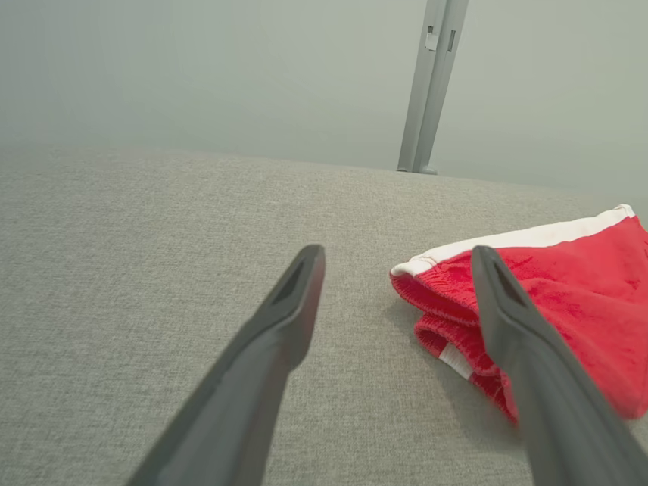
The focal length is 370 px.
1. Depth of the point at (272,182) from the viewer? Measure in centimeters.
38.2 cm
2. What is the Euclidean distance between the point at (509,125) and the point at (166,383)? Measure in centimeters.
73.9 cm
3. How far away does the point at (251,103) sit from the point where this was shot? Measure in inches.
27.5 in
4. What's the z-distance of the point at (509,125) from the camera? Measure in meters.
0.696 m
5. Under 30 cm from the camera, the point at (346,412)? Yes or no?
yes
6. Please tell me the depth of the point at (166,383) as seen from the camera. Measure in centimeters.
20.2 cm
